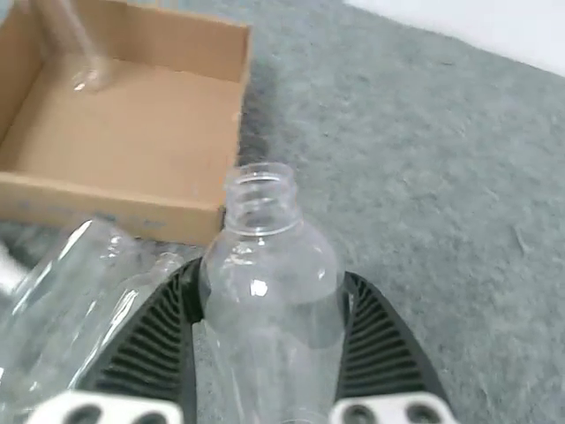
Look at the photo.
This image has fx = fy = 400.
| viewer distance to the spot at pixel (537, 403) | 24.5 centimeters |
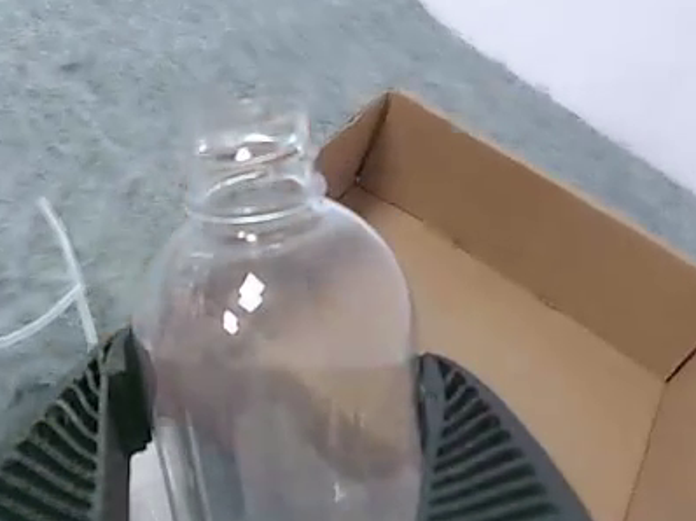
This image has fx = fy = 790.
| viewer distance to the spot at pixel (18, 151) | 32.4 centimeters |
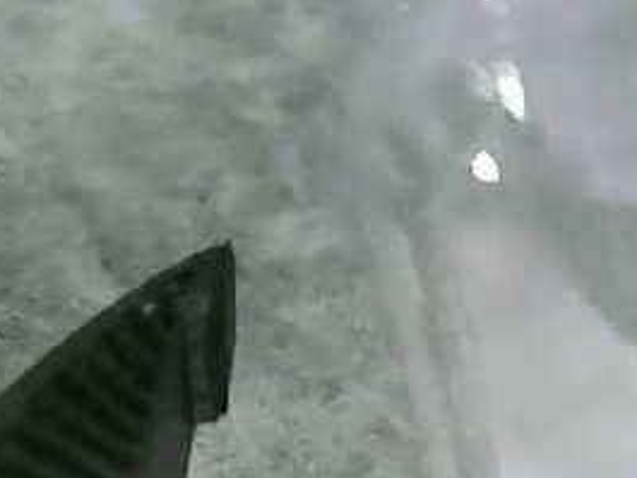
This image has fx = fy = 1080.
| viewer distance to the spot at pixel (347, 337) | 16.4 centimeters |
